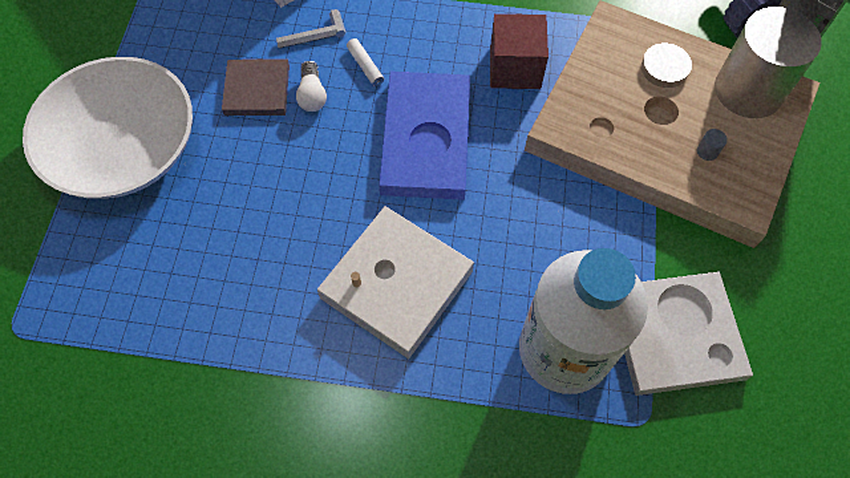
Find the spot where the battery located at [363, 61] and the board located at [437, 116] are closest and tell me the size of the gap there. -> 0.2in
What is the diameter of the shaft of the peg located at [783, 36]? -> 2.0in
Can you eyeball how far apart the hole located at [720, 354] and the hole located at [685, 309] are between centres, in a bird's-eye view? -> 1.4in
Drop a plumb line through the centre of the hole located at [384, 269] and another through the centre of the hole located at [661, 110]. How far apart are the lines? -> 9.4in
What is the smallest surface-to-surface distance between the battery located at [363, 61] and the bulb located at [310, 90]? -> 1.2in
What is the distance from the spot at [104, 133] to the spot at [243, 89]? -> 4.3in
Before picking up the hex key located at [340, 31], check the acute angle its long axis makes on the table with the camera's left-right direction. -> 16 deg
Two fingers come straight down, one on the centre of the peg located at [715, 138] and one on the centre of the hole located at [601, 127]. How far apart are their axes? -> 3.0in
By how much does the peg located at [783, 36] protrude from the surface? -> 2.4in
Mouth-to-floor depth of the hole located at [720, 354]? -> 0.2in
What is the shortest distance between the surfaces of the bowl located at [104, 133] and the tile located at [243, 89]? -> 1.0in
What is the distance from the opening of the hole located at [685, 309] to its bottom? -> 0.2in
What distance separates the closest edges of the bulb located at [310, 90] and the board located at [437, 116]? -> 1.8in
